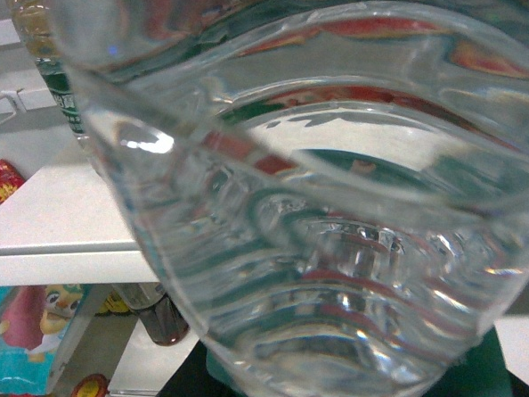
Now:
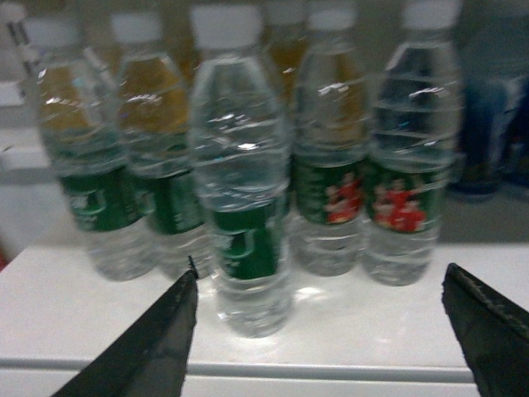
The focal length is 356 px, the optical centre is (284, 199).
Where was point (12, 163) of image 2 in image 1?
[26, 104]
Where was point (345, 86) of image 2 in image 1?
out of view
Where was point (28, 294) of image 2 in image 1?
[41, 201]
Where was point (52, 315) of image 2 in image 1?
[62, 214]
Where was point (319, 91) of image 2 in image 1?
out of view
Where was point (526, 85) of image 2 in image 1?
out of view
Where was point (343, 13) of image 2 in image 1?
out of view
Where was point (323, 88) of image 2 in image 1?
out of view
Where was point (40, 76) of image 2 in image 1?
out of view
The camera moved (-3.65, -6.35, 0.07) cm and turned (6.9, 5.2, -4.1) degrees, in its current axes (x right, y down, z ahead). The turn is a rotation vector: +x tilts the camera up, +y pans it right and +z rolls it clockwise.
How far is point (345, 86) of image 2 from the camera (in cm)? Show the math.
Same point in image 1: out of view, so can't triangulate
Depth by eye ~ 25.4 cm
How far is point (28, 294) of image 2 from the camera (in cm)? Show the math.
Same point in image 1: (41, 201)
Lens distortion: small
Corrected for the turn = (41, 201) rotated by (-6.9, -5.2, 4.1) degrees = (-12, 226)
Disparity in y = 226 - 294 = -68 px
Pixels from centre = 226 - 199 = 27 px
Depth = (focal length * move down - pixels from centre * move ahead) / disparity = (356 * (-6.35) - 27 * 0.07) / (-68) = (-2260.6 - 1.89) / (-68) = -2262.49 / (-68) = 33.3 cm
